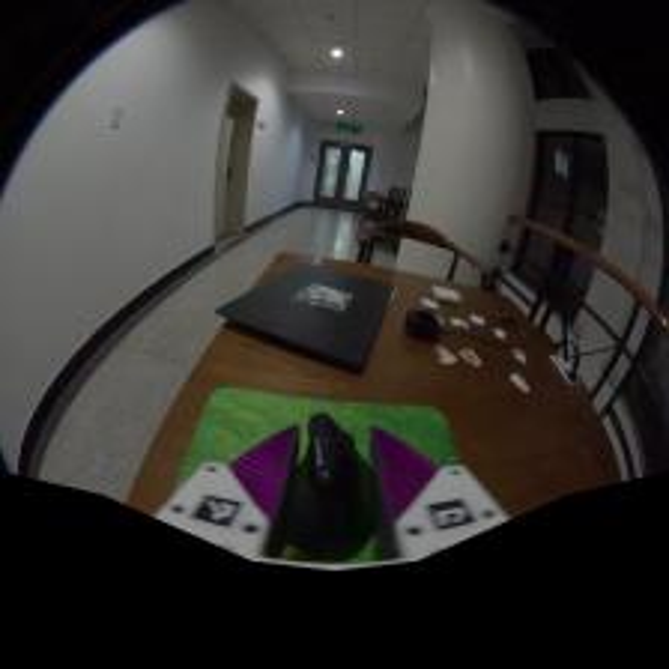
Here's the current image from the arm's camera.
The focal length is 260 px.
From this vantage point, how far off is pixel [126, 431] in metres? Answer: ~0.79 m
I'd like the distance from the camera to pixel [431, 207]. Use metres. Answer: ~1.44 m
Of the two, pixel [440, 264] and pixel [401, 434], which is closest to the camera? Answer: Pixel [401, 434]
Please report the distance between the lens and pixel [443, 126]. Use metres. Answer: ~1.12 m
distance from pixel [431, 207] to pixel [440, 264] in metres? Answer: ~0.38 m
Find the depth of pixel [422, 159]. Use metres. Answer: ~1.39 m
